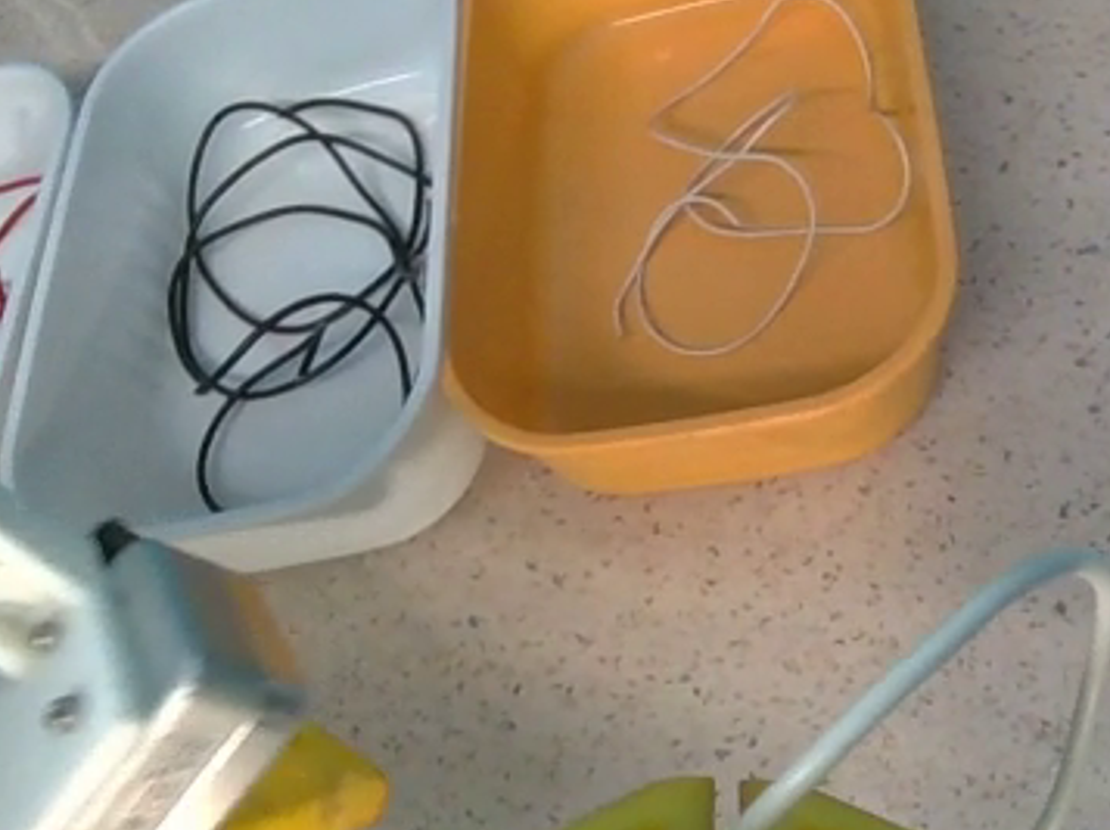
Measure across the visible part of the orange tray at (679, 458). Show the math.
Actual size ≈ 16.3 cm
Opposite edges: (454, 196), (942, 144)
Apparent size = √((942 - 454)² + (196 - 144)²) = 491 px
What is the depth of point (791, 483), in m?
0.402
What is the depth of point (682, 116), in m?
0.483
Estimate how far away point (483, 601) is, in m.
0.409
